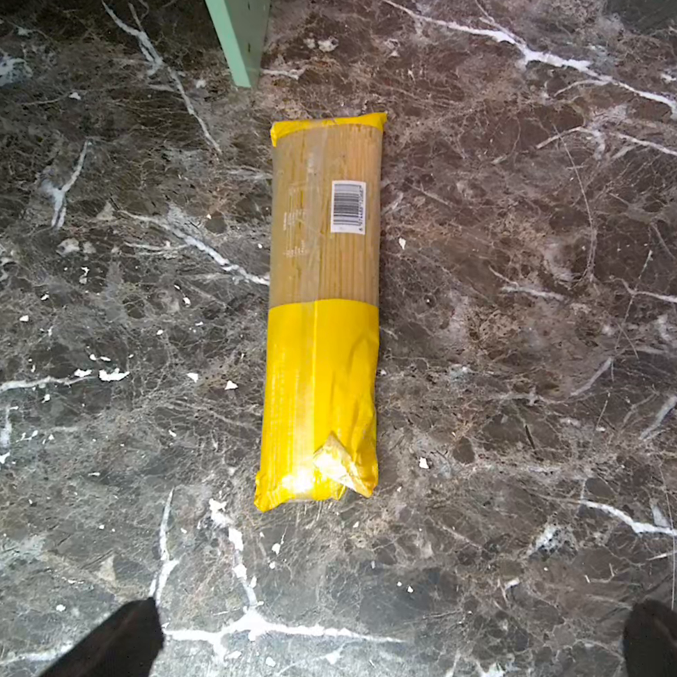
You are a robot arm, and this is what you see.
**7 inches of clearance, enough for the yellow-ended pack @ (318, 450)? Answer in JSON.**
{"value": true}

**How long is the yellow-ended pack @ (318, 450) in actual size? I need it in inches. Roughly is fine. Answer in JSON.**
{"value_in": 10}

